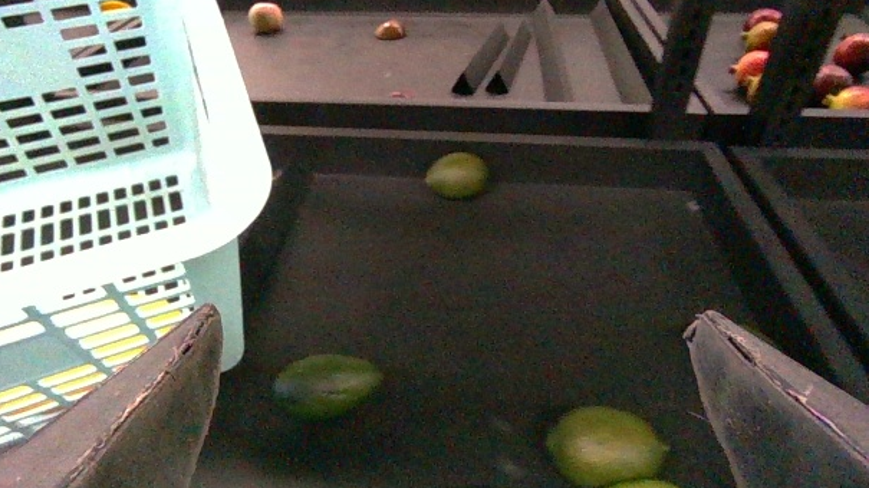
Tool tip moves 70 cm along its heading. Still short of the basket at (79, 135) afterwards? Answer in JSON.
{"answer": false}
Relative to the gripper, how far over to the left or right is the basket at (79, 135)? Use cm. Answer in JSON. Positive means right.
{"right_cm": -25.7}
